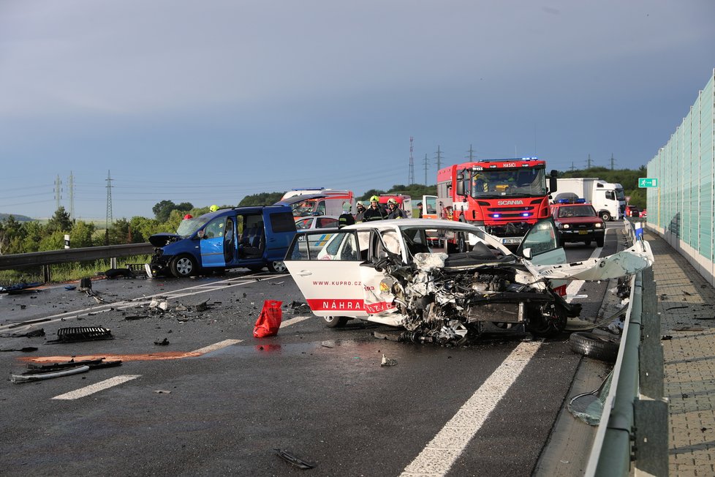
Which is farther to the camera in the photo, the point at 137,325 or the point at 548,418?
the point at 137,325

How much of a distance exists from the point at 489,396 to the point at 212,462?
257cm

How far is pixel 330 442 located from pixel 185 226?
16.9 metres

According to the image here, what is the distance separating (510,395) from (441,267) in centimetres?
278

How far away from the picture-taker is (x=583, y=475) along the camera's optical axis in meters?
4.22

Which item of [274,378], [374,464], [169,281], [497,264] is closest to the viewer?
[374,464]

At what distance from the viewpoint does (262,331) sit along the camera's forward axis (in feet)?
31.6

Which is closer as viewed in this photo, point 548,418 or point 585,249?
point 548,418

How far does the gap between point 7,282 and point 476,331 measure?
48.4ft

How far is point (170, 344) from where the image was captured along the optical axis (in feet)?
30.3

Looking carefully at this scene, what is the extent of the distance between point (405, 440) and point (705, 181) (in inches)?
498

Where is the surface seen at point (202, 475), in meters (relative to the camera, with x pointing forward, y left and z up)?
(4.37, 0.95, -1.44)

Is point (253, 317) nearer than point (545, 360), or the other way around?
point (545, 360)

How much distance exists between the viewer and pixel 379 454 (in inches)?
185

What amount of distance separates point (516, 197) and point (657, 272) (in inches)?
224

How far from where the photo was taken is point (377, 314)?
916cm

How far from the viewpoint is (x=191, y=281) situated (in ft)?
60.2

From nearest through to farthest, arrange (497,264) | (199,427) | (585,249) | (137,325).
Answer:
(199,427) → (497,264) → (137,325) → (585,249)

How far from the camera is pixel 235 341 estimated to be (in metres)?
9.39

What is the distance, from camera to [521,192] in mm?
21719

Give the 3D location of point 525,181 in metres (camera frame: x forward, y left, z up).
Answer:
(21.77, -5.08, 1.72)

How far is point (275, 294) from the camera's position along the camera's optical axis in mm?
14695

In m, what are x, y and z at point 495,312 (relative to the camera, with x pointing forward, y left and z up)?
(8.18, -1.57, -0.84)
